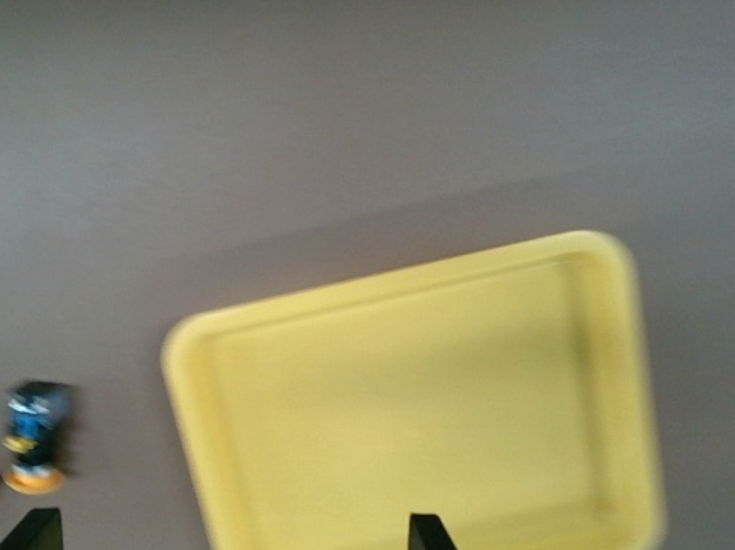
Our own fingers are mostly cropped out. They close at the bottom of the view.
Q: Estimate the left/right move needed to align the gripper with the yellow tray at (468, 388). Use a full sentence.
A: Lining my fingers up with the yellow tray at (468, 388) takes a sideways move of 15.7 cm to the right.
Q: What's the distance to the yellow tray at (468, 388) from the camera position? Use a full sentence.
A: The range from the camera to the yellow tray at (468, 388) is 45.2 cm.
